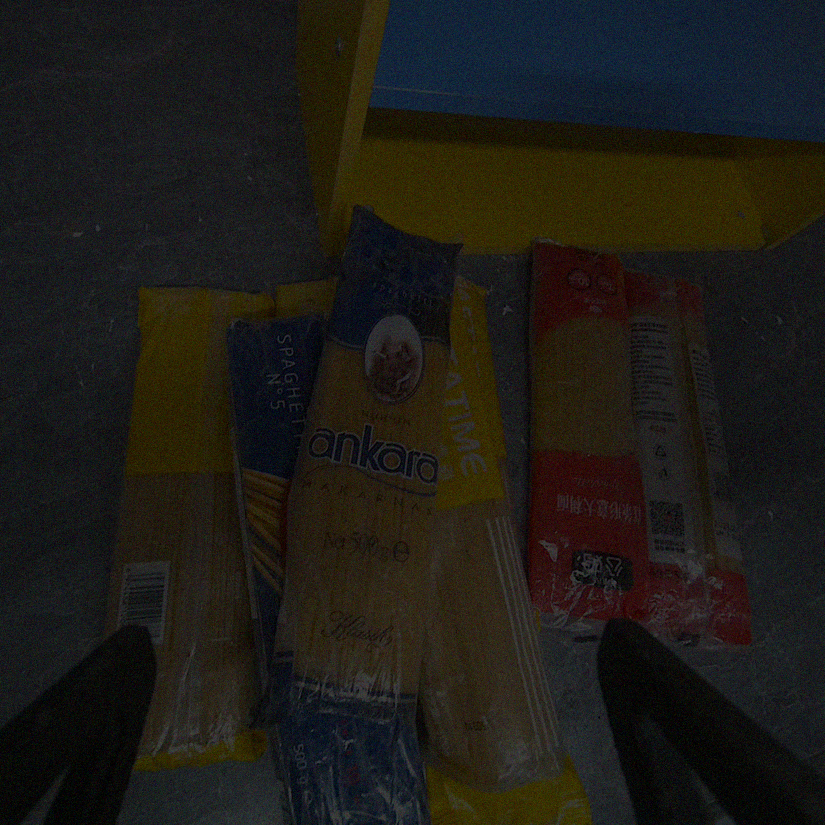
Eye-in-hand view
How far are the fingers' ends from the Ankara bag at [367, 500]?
Approximately 5.8 inches
